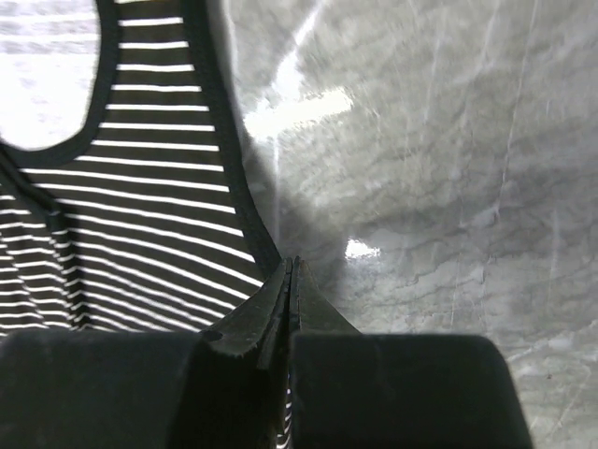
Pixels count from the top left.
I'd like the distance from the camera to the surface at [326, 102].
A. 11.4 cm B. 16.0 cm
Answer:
B
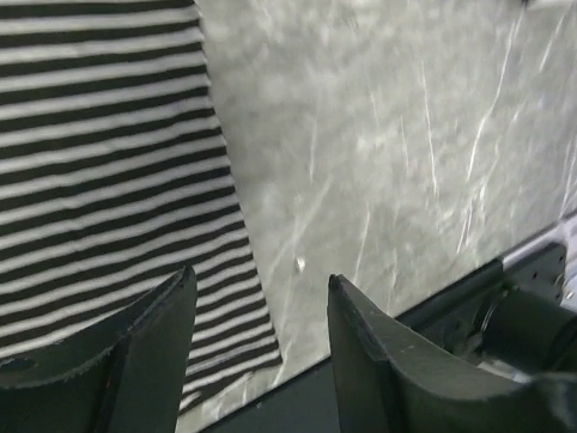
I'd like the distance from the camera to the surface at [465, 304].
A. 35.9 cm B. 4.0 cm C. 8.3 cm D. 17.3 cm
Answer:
A
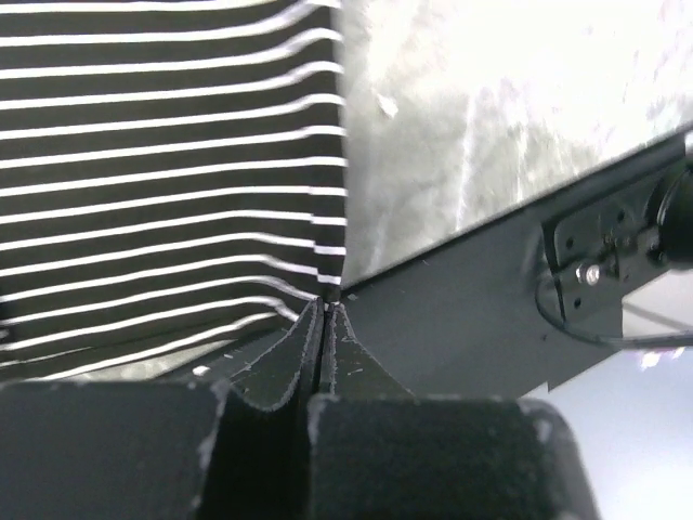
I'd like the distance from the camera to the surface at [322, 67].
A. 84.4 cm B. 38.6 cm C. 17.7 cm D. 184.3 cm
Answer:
C
